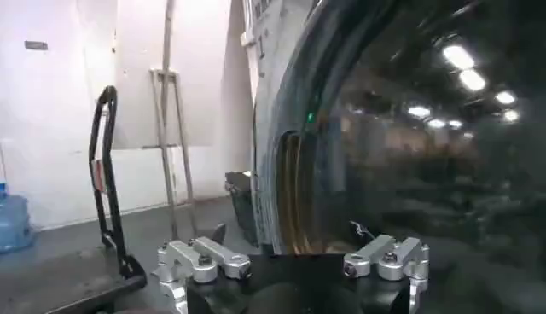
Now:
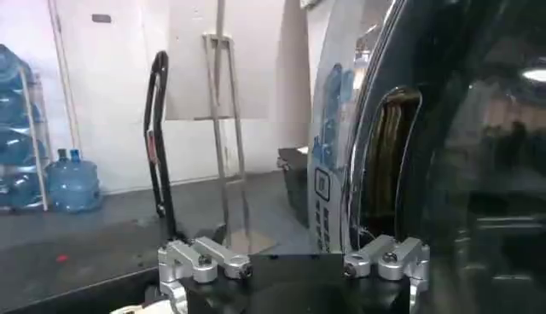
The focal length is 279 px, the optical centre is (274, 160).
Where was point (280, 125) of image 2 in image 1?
[228, 151]
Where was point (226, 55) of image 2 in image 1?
[173, 88]
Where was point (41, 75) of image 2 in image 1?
out of view
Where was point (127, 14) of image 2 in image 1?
[66, 43]
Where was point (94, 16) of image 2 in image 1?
[27, 43]
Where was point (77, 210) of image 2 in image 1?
[4, 250]
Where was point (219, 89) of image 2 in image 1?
[166, 119]
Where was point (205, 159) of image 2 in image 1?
[153, 187]
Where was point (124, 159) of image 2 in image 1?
[60, 191]
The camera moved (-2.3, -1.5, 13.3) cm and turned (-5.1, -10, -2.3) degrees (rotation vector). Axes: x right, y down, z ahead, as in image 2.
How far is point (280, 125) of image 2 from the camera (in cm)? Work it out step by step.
In image 1: (228, 151)
Lens distortion: small
Corrected for the turn = (228, 151) rotated by (5.1, 10, 2.3) degrees = (278, 125)
Shift in x = 278 − 280 = -2 px, too small to triangulate
Depth ≈ 351.5 cm
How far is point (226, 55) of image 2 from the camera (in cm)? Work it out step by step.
In image 1: (173, 88)
Lens distortion: small
Corrected for the turn = (173, 88) rotated by (5.1, 10, 2.3) degrees = (227, 62)
Shift in y = 62 − 55 = 7 px, too small to triangulate
Depth ≈ 136.9 cm
